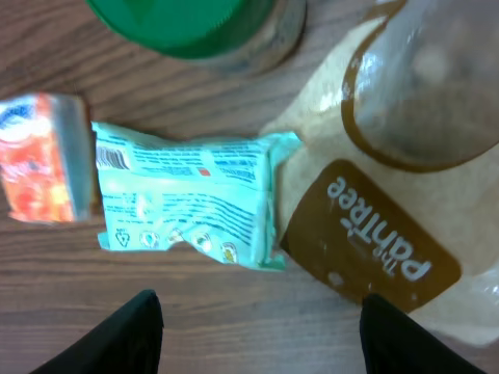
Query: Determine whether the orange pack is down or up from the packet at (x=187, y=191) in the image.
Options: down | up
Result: up
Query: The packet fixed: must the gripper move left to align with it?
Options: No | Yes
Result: Yes
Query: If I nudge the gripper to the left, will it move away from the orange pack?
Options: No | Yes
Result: No
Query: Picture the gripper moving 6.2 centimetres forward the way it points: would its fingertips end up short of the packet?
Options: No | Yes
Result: Yes
